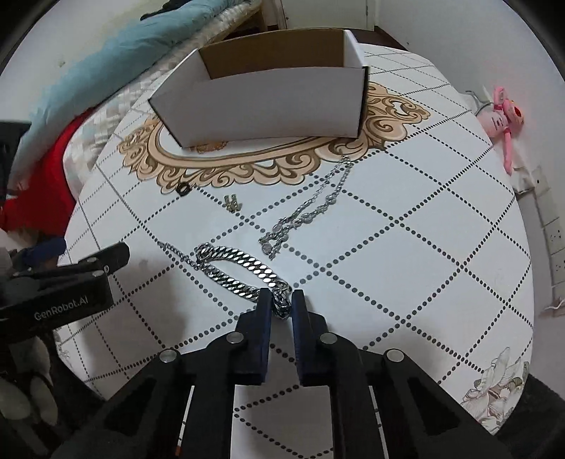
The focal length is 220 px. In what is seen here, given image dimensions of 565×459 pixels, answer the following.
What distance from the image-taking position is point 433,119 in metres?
0.161

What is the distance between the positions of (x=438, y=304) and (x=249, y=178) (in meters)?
0.163

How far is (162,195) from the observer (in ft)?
0.573

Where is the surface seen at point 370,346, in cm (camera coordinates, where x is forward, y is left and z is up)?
(11.0, -5.3, -6.2)

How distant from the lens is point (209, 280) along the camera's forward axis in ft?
0.457

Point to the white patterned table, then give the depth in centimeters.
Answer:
[406,254], 12.4 centimeters

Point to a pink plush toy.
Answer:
[501,117]

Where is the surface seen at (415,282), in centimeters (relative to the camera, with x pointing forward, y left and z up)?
(11.7, -8.5, -2.7)

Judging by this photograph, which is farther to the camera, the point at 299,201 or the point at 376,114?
the point at 376,114

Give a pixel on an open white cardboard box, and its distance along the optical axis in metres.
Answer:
(261, 106), 0.143 metres

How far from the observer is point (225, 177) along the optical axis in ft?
0.551

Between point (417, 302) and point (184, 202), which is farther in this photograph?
point (184, 202)

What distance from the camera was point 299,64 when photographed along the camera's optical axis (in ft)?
0.615

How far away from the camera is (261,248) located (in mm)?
141

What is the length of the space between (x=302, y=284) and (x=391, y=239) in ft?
0.215

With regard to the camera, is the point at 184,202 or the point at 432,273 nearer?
the point at 432,273

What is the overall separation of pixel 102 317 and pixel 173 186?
0.142m

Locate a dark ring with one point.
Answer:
(184, 190)

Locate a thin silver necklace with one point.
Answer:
(311, 208)

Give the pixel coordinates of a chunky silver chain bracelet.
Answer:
[240,268]

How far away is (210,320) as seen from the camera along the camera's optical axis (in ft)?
0.426

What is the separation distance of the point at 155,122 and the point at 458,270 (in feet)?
1.197

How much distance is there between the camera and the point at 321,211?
144 mm
